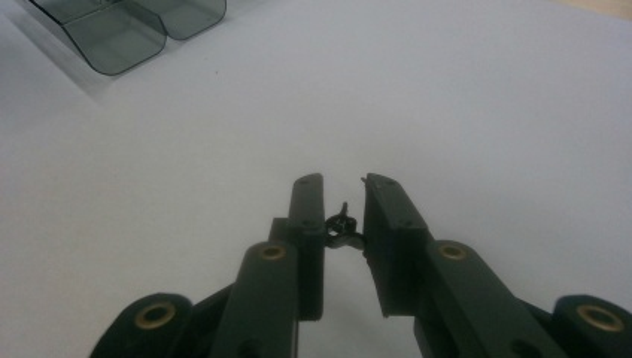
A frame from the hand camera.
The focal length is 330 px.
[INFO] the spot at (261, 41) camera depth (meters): 0.264
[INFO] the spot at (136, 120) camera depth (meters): 0.217
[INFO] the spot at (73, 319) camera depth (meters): 0.142
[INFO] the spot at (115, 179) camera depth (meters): 0.188
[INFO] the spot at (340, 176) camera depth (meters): 0.177
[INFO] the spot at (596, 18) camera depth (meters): 0.252
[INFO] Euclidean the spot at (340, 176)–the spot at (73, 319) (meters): 0.141
